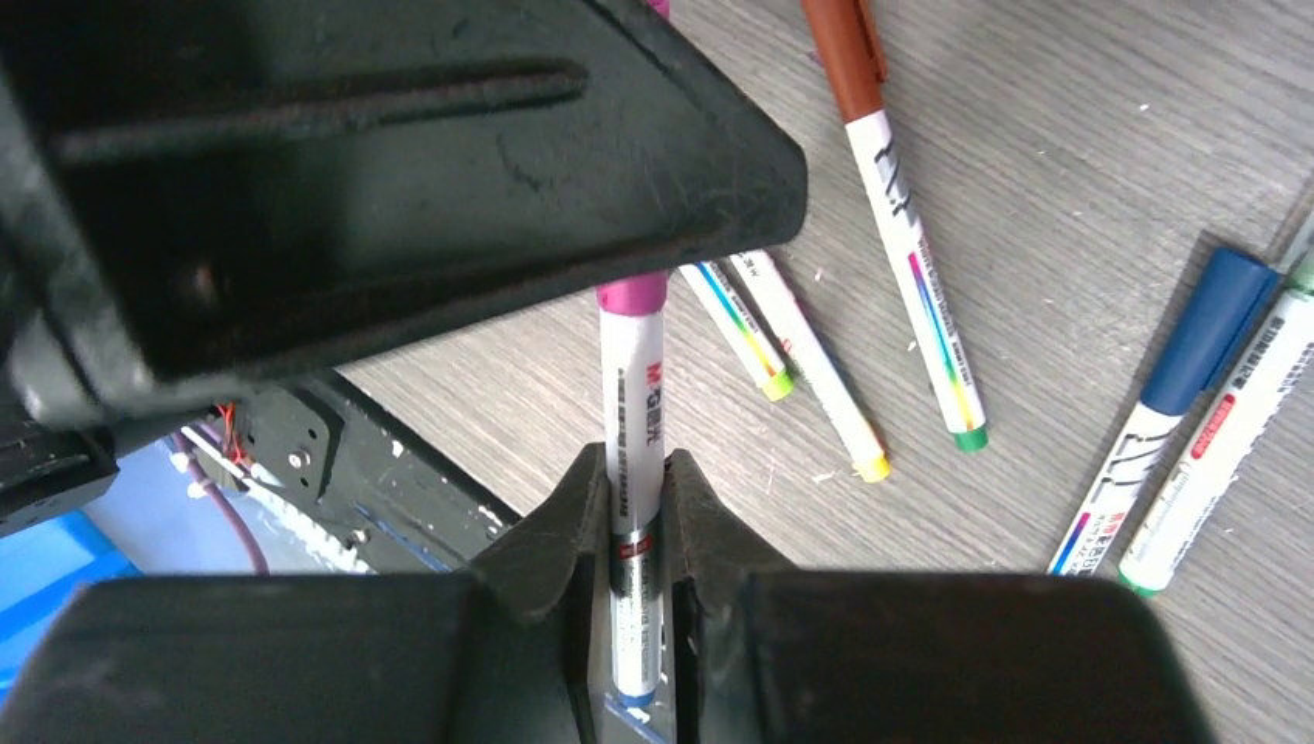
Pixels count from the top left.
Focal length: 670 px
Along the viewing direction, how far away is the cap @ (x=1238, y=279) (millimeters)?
I'd say 149mm.
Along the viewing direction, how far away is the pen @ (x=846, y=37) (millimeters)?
I'd say 163mm.
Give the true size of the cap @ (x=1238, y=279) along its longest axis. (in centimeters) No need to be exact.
Roughly 4cm at its longest.
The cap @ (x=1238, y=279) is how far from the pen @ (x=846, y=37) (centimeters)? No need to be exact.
Just about 11cm.
